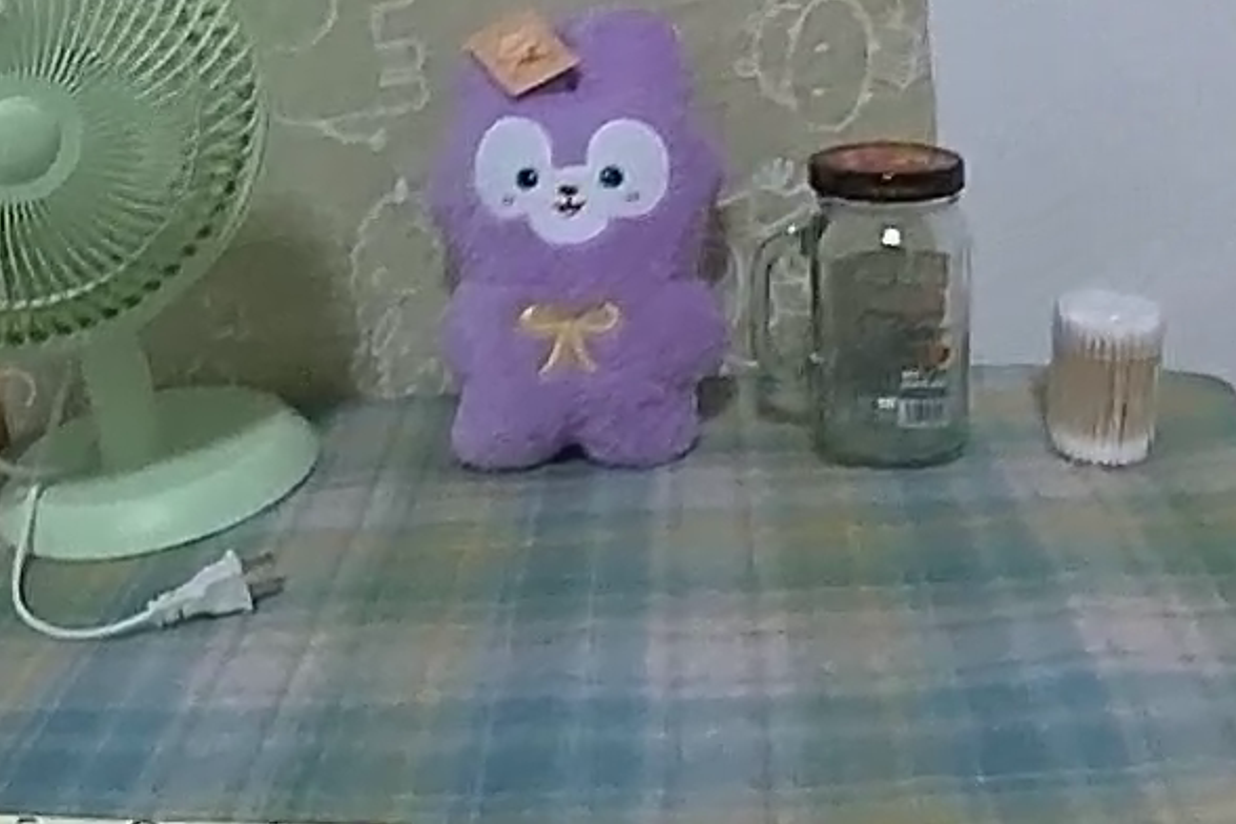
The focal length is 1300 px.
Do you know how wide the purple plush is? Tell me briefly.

Just about 123 mm.

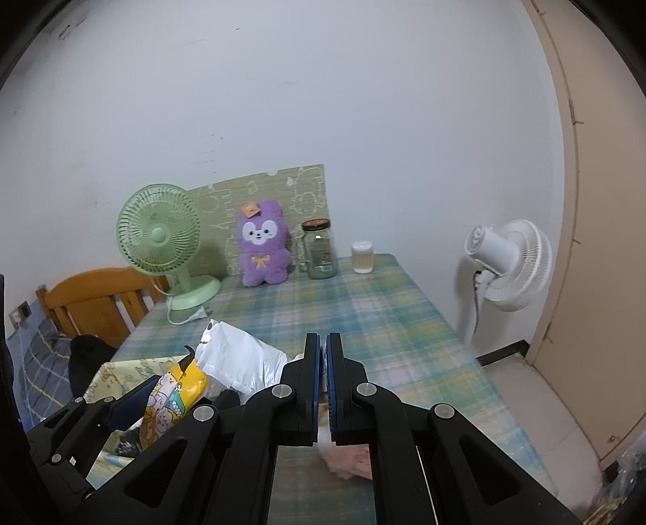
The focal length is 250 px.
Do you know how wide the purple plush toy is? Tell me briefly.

Just about 122 mm.

